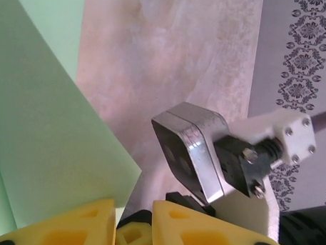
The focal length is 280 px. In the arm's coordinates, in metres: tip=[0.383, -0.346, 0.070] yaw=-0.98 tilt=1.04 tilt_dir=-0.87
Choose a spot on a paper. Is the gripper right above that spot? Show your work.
Paper: pixel (15, 115)
Where the gripper would land: (30, 170)
Offset right in the image ~ -0.016 m
Offset up in the image ~ 0.034 m
Image right, in the arm's axes = (cos(yaw), sin(yaw)) = (cos(-0.98), sin(-0.98)) = (0.557, -0.830)
Image up, in the arm's axes = (-sin(yaw), cos(yaw)) = (0.830, 0.557)
Move = offset right * image right + offset up * image up = -0.016 * (0.557, -0.830) + 0.034 * (0.830, 0.557) = (0.019, 0.032) m
New position = tip + move = (0.383, -0.346) + (0.019, 0.032) = (0.402, -0.314) m
Distance to move = sqrt(0.019**2 + 0.032**2) = 0.037 m
Lined up (within 0.02 m)? 0.037 >= 0.02, so no
